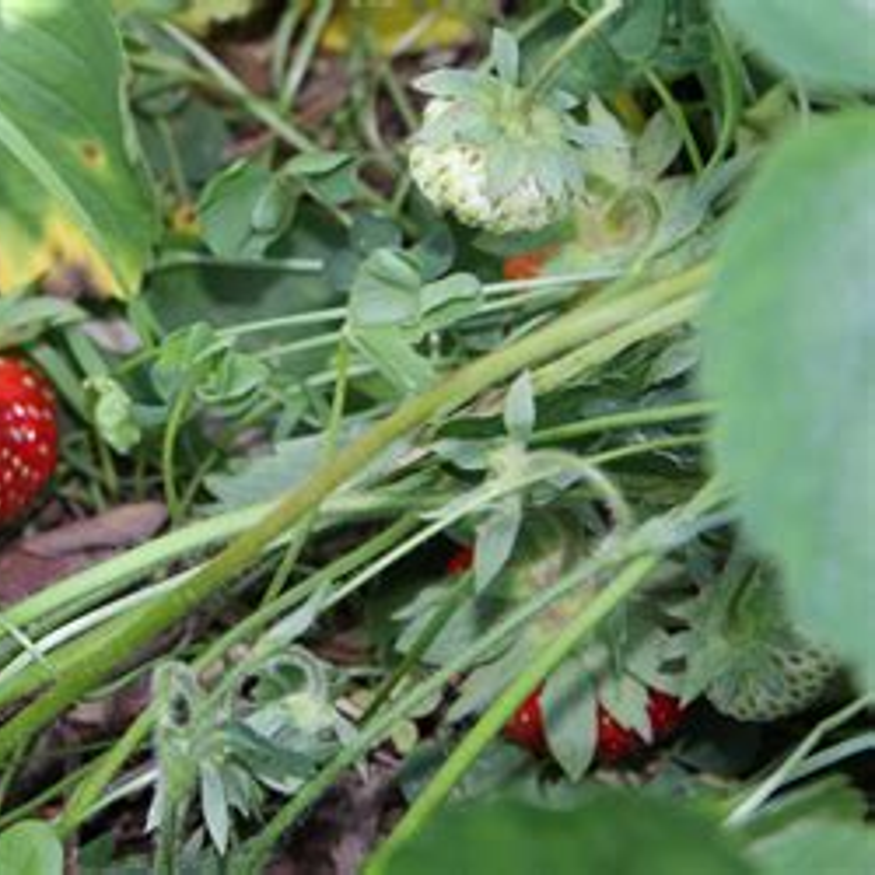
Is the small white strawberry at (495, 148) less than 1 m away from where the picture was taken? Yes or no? Yes.
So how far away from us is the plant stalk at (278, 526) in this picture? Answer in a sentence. It's roughly 0.431 m from the lens.
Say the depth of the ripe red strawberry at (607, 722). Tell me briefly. About 0.485 m.
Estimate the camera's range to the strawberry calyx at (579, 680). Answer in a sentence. I'd estimate 0.480 m.
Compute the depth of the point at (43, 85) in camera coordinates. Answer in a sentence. The point at (43, 85) sits about 0.518 m away.
